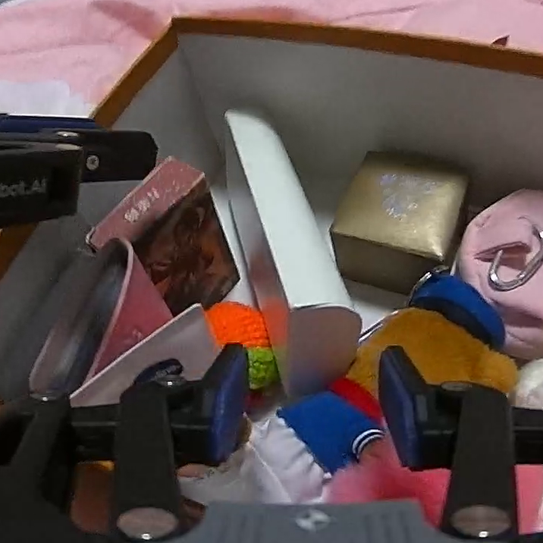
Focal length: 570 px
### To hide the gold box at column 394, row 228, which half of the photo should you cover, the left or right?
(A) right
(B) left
(A) right

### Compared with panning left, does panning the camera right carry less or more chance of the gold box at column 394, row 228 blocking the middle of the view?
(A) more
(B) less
(A) more

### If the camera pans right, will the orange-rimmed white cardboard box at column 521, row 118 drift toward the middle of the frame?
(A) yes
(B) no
(A) yes

